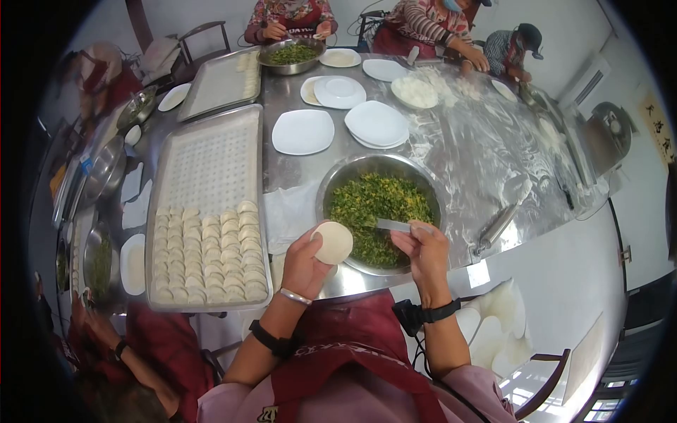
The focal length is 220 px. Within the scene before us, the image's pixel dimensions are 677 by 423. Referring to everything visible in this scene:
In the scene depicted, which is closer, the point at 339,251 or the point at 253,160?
the point at 339,251

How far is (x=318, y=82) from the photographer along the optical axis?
65.9cm

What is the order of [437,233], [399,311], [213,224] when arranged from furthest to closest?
[213,224], [437,233], [399,311]

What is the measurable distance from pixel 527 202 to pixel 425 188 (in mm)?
483

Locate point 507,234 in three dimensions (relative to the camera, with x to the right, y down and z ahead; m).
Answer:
(0.484, 0.072, 0.558)

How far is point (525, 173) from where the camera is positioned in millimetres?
685

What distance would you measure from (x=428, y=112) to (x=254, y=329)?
0.828 meters

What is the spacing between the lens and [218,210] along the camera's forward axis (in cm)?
50.1

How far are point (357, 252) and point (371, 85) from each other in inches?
25.94

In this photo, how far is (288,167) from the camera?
1.841ft

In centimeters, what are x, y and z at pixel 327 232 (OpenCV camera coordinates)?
(-4.6, 3.6, 38.2)

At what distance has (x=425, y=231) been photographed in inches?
14.55

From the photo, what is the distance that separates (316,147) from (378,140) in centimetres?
18.2

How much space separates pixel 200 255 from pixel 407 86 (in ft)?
2.758

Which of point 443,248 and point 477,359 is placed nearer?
point 443,248

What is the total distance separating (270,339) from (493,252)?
605 mm

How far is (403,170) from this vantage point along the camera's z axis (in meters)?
0.524

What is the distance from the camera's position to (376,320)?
19.17 inches

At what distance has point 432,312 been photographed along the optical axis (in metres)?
0.314

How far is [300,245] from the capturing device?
1.127ft

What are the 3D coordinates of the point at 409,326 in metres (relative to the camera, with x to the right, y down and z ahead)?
(0.096, 0.200, 0.333)

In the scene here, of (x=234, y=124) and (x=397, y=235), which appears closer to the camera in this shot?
(x=397, y=235)

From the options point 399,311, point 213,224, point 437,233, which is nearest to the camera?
point 399,311
